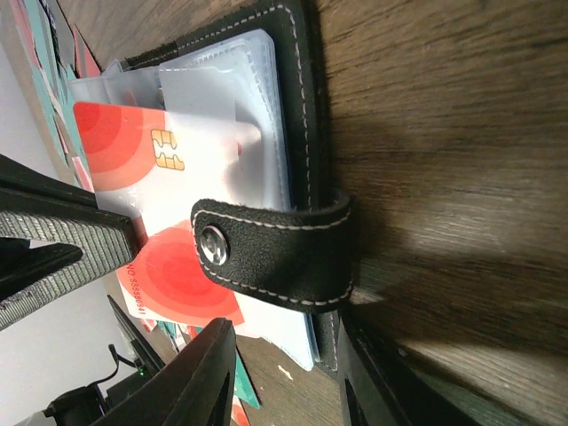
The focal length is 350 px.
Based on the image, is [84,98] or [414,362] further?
[84,98]

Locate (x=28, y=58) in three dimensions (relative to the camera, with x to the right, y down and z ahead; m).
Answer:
(-0.273, -0.167, 0.370)

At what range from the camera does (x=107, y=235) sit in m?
0.11

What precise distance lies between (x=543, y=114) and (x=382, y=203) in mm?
32

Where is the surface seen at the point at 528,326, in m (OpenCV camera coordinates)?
(0.041, 0.019, 0.058)

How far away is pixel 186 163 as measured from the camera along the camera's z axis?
3.87 inches

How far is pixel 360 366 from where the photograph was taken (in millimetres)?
74

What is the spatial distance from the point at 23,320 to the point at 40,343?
5.9 cm

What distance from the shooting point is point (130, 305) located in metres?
0.14

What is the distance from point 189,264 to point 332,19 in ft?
0.28

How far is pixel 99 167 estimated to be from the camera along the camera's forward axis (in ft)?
0.34

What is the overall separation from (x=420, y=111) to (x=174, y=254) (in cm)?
8.7

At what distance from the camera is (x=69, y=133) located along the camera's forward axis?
343 mm

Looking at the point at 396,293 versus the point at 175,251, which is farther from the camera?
the point at 175,251

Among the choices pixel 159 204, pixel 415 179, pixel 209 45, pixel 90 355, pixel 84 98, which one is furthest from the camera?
pixel 90 355

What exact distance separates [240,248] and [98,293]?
2.556 ft

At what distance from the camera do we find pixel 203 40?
0.10 meters

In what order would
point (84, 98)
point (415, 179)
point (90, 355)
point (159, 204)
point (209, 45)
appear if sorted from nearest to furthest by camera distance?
point (415, 179)
point (209, 45)
point (159, 204)
point (84, 98)
point (90, 355)

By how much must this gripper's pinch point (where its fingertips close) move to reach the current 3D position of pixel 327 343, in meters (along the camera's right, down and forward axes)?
(0.011, 0.003, 0.005)

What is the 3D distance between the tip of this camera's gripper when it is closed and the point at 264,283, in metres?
0.03

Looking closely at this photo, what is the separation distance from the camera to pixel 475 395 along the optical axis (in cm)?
7.1

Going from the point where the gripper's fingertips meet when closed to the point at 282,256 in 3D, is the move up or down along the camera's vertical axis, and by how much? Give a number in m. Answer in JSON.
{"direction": "up", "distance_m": 0.026}

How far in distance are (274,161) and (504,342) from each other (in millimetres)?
58

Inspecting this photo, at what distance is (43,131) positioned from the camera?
0.53 metres

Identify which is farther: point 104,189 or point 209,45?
point 104,189

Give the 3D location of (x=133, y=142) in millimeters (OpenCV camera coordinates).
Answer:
(-43, -20, 99)

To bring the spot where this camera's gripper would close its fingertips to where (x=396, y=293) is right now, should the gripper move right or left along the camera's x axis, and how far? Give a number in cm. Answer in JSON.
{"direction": "right", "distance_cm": 2.4}
